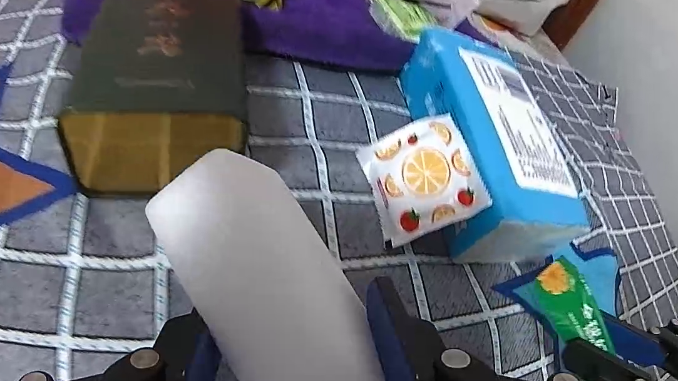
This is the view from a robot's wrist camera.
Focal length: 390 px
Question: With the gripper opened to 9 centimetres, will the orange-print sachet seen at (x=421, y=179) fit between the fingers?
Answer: yes

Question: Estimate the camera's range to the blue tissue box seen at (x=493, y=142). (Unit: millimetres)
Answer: 192 millimetres.

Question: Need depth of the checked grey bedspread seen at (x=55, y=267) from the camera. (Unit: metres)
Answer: The depth is 0.146 metres.

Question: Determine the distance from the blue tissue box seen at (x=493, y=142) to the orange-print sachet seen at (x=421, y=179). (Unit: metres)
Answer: Approximately 0.047 metres.

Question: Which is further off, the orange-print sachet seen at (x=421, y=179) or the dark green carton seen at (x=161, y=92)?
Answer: The orange-print sachet is the more distant one.

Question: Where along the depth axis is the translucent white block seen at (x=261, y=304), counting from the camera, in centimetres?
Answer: Approximately 9.1 centimetres.

